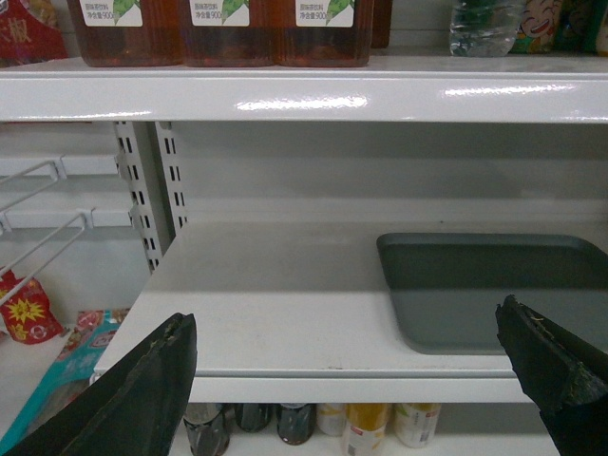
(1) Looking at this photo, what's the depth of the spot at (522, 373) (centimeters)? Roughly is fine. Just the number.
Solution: 9
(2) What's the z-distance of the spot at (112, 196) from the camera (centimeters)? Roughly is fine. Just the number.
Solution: 64
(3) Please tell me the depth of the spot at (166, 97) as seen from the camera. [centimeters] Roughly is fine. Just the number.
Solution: 23
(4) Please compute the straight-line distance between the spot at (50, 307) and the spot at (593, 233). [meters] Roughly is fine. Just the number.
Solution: 1.01
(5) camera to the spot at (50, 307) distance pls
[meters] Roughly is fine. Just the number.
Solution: 0.74
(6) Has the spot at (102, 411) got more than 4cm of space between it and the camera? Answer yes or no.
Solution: Yes
